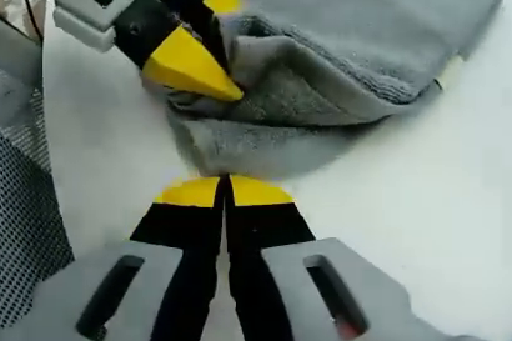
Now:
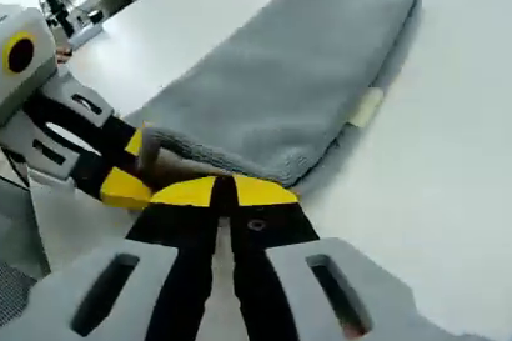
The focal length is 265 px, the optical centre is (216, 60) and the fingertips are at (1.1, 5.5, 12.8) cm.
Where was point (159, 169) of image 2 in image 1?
[236, 53]
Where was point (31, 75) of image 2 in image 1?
out of view
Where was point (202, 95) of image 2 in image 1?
out of view
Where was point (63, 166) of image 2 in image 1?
[106, 10]
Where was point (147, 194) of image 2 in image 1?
[215, 77]
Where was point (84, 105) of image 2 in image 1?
out of view
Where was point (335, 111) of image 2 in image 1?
[429, 59]
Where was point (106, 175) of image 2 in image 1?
[164, 37]
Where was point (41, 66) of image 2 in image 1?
out of view
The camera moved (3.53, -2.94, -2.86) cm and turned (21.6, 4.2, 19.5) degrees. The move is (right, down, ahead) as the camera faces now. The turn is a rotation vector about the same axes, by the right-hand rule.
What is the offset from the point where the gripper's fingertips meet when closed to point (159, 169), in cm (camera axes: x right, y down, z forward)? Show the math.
Match in image 1: (236, 53)
Lens distortion: too large to triangulate
Depth ≈ 15.2 cm
Right of the camera ≈ -3.5 cm
Down from the camera ≈ 6.8 cm
Offset = (right, down, depth) − fingertips = (-3.5, 6.8, 15.2) − (1.1, 5.5, 12.8) = (-4.6, 1.3, 2.4) cm
Would the fingertips close on that exact spot? no
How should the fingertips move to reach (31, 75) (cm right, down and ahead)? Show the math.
Match in image 1: out of view, so can't triangulate
Depth ≈ 14.4 cm
Right of the camera ≈ -12.2 cm
Down from the camera ≈ 1.0 cm
Offset = (right, down, depth) − fingertips = (-12.2, 1.0, 14.4) − (1.1, 5.5, 12.8) = (-13.3, -4.5, 1.6) cm
Would the fingertips close on that exact spot? no
